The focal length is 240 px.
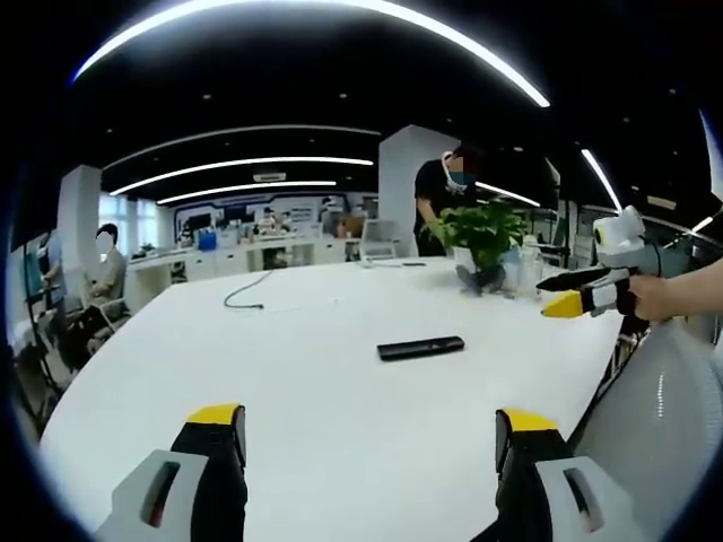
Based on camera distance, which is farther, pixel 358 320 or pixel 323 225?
pixel 323 225

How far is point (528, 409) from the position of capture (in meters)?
0.230

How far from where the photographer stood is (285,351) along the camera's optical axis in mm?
381

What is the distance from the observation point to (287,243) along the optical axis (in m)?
2.682

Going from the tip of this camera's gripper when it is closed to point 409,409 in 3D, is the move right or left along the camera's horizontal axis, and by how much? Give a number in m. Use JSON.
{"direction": "right", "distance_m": 0.045}

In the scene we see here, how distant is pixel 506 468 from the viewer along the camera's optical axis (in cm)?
6.1

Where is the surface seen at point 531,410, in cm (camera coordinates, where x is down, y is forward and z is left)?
(14.8, 22.7, -19.9)

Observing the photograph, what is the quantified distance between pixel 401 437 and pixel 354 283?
0.628 m

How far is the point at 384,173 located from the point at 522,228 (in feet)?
11.169

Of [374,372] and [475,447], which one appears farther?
[374,372]

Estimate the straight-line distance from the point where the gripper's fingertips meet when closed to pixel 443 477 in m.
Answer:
0.139

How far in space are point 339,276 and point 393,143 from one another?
3.333 metres

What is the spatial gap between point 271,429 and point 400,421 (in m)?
0.145

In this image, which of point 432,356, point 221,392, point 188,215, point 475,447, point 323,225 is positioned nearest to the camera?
point 475,447

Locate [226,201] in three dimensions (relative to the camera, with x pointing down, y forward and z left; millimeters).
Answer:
(-1953, 4135, 3157)

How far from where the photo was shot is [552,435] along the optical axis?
0.205 feet

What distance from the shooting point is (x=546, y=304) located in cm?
59.7

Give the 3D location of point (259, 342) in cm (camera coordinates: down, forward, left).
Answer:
(9.3, 40.5, 21.5)

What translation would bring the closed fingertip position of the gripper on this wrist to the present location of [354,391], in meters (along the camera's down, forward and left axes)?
(0.078, 0.169, 0.023)

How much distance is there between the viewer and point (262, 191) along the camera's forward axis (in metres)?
4.347

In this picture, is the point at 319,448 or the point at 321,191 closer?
the point at 319,448

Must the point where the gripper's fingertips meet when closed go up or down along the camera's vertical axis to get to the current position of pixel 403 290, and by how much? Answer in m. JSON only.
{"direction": "up", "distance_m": 0.057}

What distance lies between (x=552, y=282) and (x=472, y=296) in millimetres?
421

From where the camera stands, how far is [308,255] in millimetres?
2822

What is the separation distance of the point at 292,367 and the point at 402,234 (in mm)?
3183

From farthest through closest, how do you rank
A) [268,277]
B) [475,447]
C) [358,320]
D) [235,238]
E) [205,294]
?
[235,238] → [268,277] → [205,294] → [358,320] → [475,447]

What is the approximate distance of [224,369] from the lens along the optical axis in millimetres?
311
